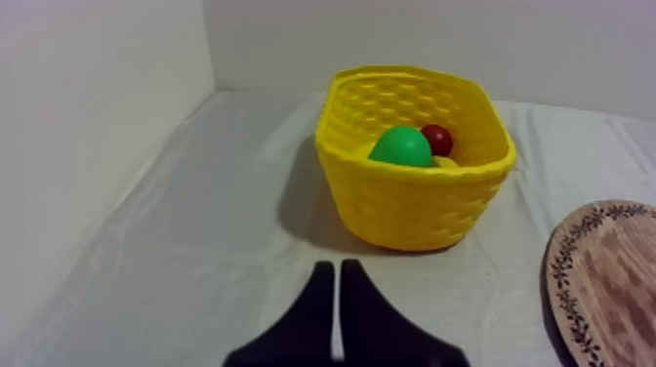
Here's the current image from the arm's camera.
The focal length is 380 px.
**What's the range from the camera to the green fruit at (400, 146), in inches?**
16.1 inches

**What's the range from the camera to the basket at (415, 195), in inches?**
12.9 inches

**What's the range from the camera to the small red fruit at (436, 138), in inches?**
18.3 inches

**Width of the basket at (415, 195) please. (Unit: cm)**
18.2 centimeters

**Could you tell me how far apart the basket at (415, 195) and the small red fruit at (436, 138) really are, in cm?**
16.6 centimeters

